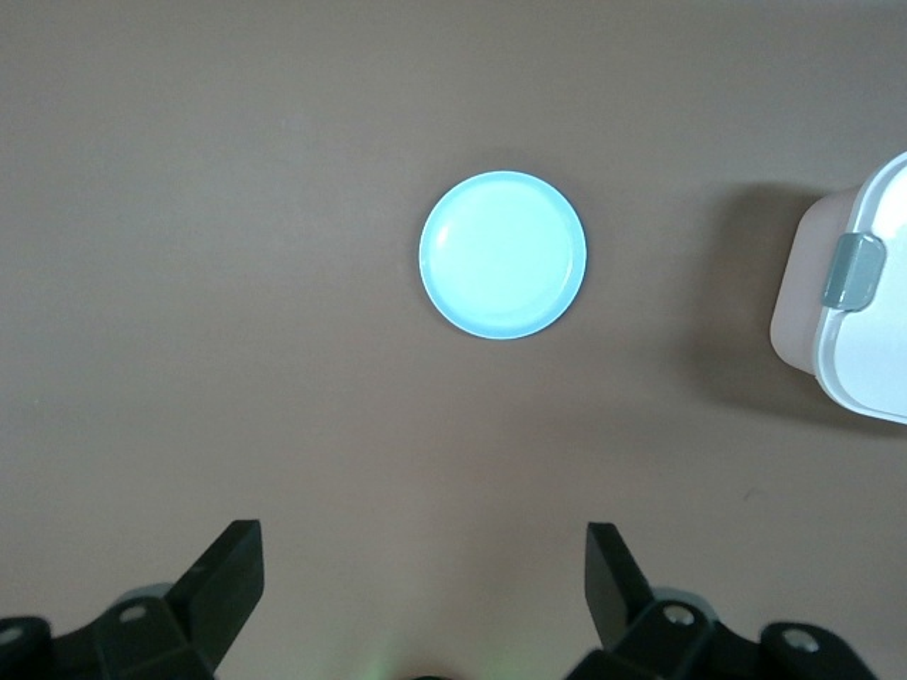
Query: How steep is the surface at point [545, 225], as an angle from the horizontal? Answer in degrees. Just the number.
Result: 7
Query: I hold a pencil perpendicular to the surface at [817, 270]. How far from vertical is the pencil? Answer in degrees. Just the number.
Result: 75
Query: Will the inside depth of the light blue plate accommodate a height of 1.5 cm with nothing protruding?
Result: no
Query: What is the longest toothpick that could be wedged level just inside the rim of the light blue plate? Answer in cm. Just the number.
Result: 16.9
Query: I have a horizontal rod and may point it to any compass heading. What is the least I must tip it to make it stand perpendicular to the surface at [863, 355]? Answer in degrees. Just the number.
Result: 88
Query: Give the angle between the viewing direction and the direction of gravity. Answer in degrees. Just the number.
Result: 8
